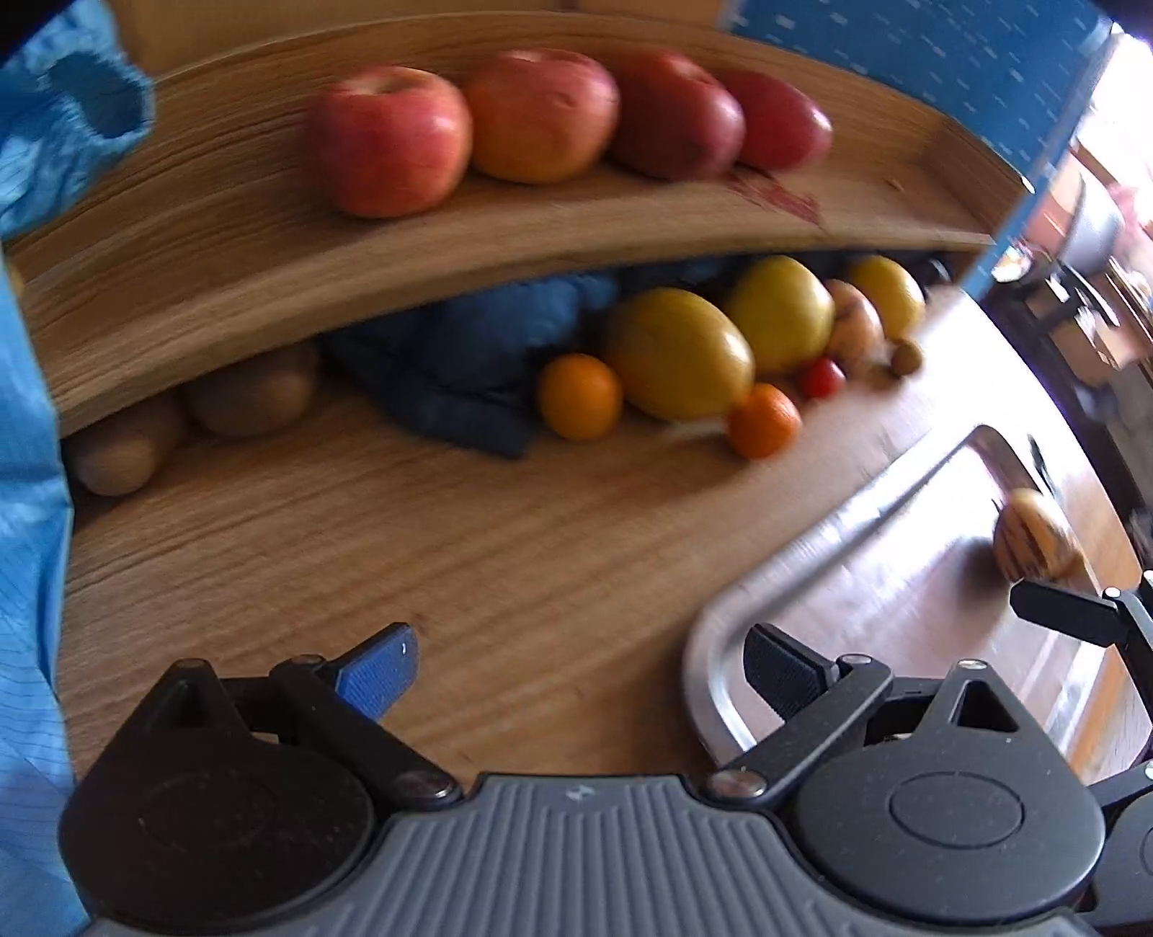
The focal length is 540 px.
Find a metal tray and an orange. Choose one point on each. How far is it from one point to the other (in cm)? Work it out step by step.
Metal tray: pixel (898, 580), depth ≈ 22.0 cm
Orange: pixel (578, 391), depth ≈ 20.1 cm
Gap in the image plane ≈ 17.2 cm
Depth gap = 22.0 - 20.1 = 1.9 cm
Straight-line distance = √(gap in the image plane² + depth gap²) = √(17.2² + 1.9²) = 17.3 cm
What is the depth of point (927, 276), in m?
0.333
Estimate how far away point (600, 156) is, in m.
0.217
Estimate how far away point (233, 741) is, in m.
0.060
